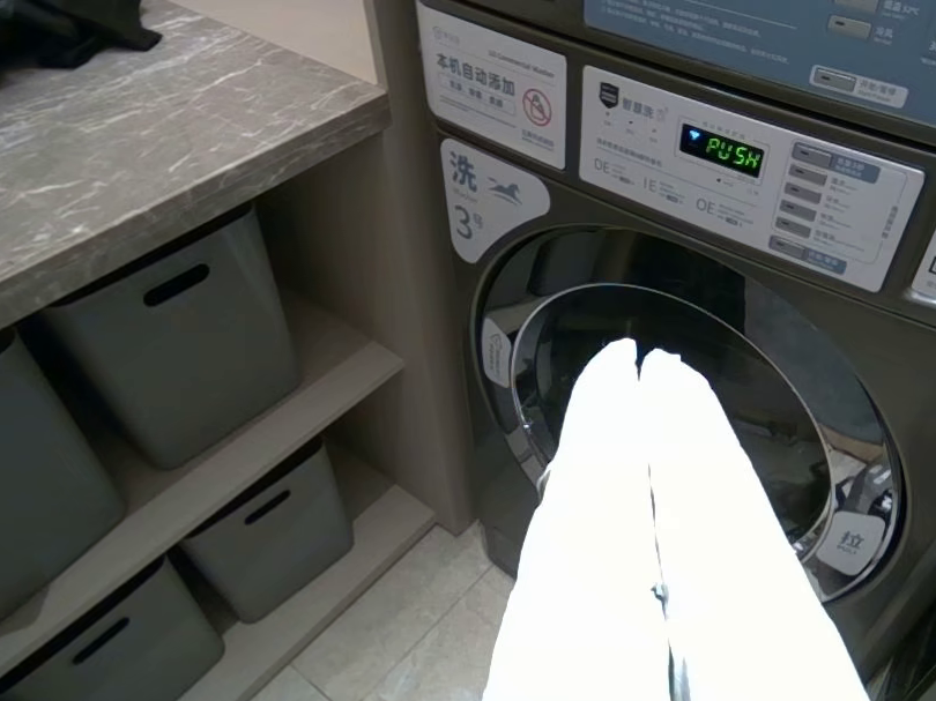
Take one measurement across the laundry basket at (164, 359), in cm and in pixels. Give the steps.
Real size ≈ 23.0 cm
Edge pixels: (99, 393), (279, 300)
Size in the image = √((279 − 99)² + (393 − 300)²) = 203 px
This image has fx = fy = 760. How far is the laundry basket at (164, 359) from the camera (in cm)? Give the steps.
Depth = focal length × real size / size in the image = 760 × 23.0 / 203 = 86.1 cm
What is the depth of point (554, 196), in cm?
71.9
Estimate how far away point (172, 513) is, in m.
0.95
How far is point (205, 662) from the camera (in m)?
1.21
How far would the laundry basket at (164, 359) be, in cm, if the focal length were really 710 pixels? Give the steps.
Depth = focal length × real size / size in the image = 710 × 23.0 / 203 = 80.4 cm
